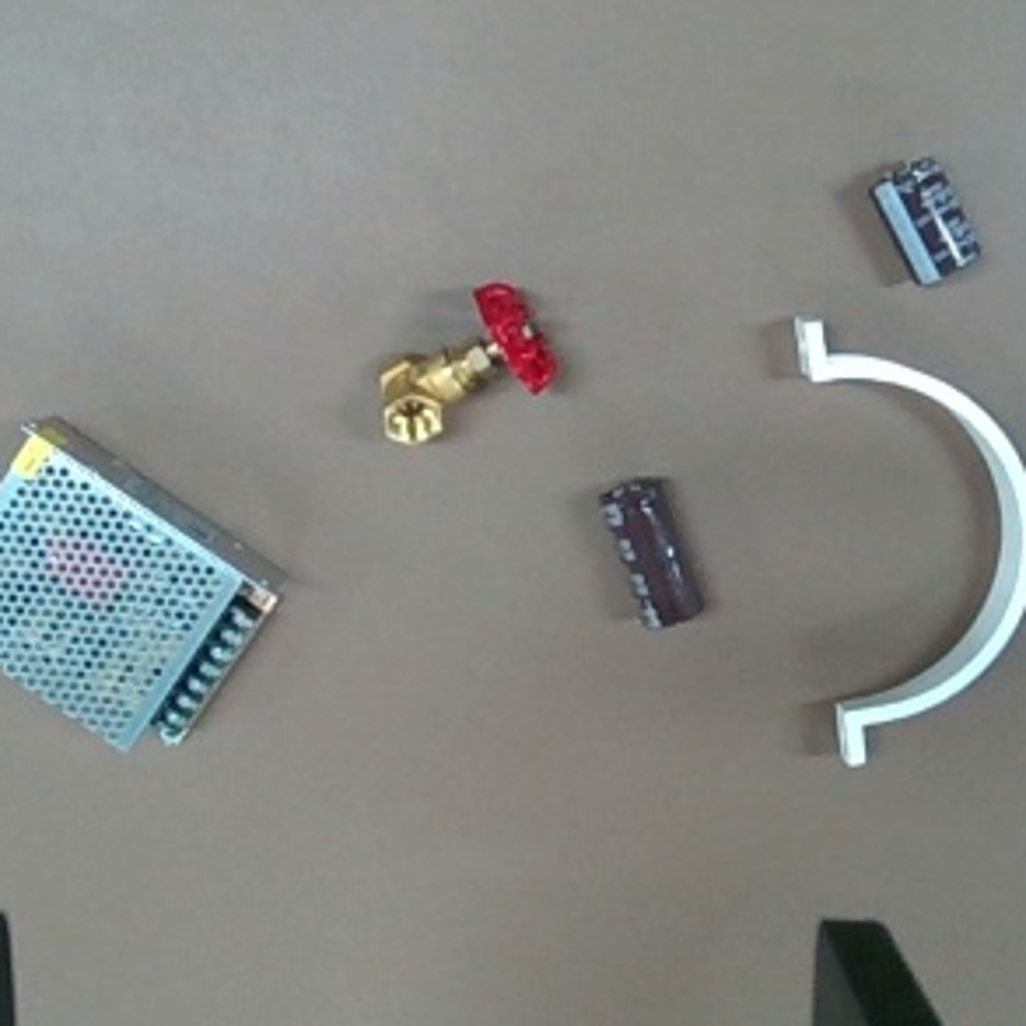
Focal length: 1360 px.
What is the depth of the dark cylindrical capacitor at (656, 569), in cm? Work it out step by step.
Actual span: about 6.7 cm
Endpoints: (627, 480), (674, 623)
Span in the image = sqrt((674 - 627)^2 + (623 - 480)^2) = 151 px
Distance from the camera = focal length * actual span / span in the image = 1360 * 6.7 / 151 = 60.3 cm
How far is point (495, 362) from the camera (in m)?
0.586
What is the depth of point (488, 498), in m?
0.612
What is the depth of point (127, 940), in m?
0.654
